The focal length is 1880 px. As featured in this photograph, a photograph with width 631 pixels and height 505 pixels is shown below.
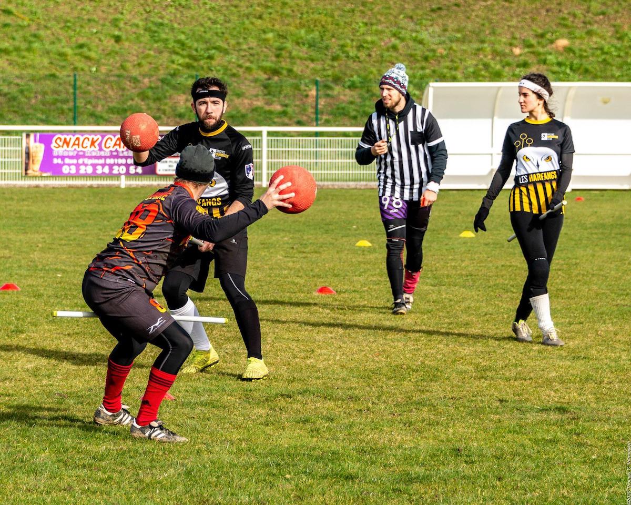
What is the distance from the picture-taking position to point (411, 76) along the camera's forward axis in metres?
77.5

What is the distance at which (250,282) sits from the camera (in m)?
21.2

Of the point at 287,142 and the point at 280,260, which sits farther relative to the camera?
the point at 287,142

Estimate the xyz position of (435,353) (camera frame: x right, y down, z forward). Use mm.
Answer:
(912, 768, 14258)

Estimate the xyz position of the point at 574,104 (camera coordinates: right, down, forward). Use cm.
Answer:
(714, -408, 5181)

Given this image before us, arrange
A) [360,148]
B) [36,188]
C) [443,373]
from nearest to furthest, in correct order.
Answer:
[443,373] → [360,148] → [36,188]

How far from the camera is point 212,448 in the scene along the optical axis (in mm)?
9547

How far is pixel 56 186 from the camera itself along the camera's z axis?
49.5 m

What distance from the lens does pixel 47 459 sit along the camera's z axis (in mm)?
9133

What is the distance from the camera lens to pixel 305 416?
426 inches

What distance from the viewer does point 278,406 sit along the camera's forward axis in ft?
37.0

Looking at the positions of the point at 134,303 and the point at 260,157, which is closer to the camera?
the point at 134,303

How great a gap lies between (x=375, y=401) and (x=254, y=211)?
2.44m

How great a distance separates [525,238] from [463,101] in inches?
1439

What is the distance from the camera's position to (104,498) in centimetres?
813

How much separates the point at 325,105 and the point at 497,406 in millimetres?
59335

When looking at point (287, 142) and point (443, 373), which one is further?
point (287, 142)

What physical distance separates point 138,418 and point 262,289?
10438 millimetres

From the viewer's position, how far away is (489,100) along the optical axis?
51.1 meters

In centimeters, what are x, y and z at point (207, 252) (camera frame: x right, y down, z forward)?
(-75, 0, 1302)

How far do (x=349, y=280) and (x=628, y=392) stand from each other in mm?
9751

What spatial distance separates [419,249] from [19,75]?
54665mm

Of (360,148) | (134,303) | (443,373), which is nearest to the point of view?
(134,303)
